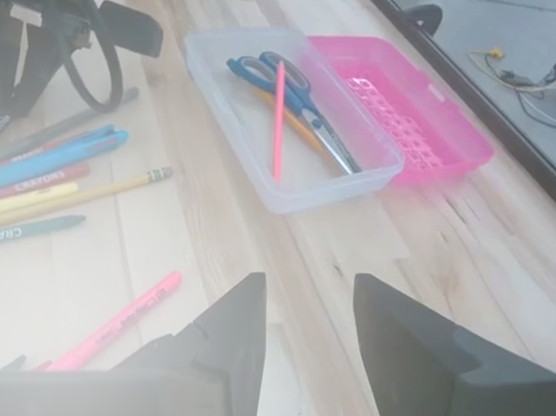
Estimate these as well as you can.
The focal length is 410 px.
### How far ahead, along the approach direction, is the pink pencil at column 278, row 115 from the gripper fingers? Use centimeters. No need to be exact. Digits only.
29

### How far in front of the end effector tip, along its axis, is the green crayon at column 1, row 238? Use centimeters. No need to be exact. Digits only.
13

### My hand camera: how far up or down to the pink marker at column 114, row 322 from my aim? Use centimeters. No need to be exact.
down: 8

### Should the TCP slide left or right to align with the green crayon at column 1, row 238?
left

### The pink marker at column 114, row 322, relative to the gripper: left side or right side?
left

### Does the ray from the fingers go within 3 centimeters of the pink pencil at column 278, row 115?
yes

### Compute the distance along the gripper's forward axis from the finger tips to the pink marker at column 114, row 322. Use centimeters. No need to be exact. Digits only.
10

